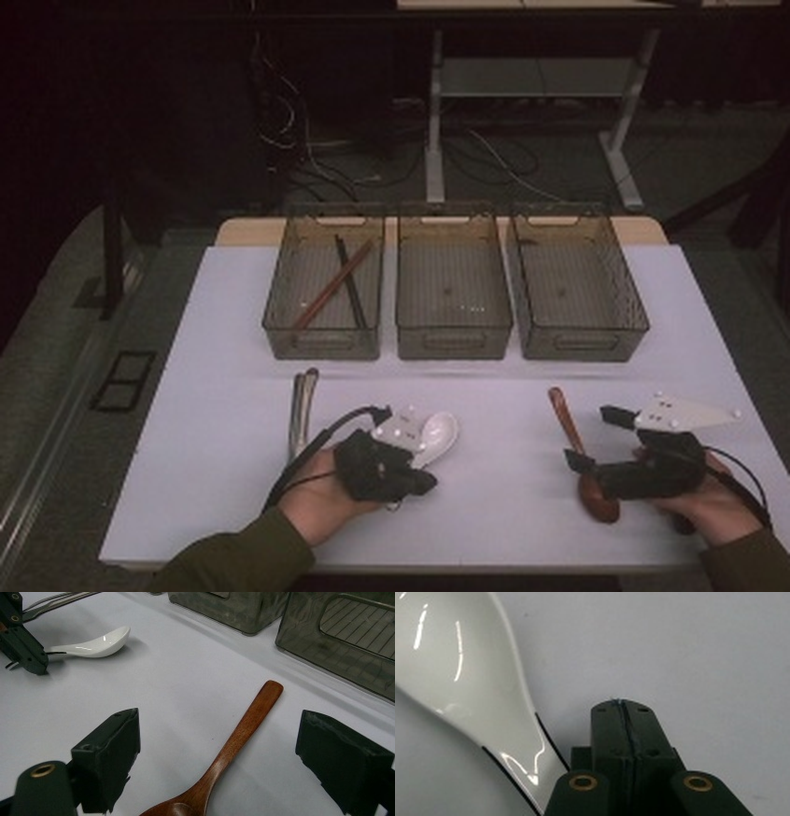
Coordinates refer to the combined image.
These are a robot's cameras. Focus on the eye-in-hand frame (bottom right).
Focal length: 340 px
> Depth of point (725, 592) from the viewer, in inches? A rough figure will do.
Around 6 inches
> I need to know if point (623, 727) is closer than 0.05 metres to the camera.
No
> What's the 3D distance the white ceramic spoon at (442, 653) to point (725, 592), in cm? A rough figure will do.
Around 12 centimetres
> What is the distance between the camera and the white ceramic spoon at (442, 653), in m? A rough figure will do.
Around 0.09 metres
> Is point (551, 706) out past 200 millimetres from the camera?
No
